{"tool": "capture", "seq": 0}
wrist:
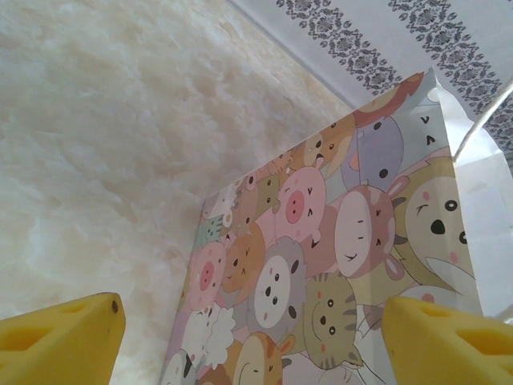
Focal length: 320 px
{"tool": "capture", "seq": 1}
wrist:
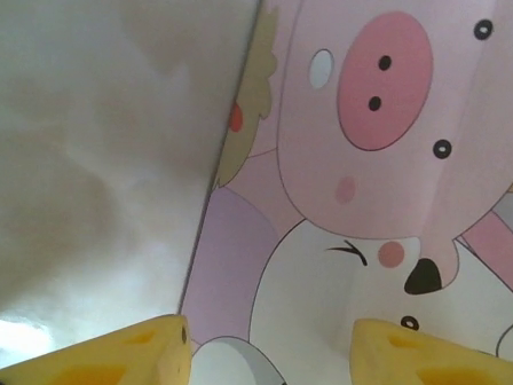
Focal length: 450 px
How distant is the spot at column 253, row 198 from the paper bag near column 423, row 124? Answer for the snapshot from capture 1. 4.5 cm
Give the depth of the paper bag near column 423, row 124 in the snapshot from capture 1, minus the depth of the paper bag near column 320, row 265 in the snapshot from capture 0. -10.7 cm
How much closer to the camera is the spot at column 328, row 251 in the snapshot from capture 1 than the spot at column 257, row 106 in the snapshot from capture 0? 40.0 cm
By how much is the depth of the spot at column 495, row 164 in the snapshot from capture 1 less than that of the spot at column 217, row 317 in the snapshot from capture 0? 18.4 cm
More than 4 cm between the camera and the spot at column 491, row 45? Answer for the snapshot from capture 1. yes
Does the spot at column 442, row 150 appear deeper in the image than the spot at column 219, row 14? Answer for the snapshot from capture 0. no
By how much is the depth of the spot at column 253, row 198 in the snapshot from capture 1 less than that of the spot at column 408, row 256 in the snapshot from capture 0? 3.6 cm
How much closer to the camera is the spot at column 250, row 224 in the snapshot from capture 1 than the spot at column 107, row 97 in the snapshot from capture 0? 23.1 cm
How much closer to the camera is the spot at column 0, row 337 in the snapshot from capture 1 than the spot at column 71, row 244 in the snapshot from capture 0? 18.4 cm
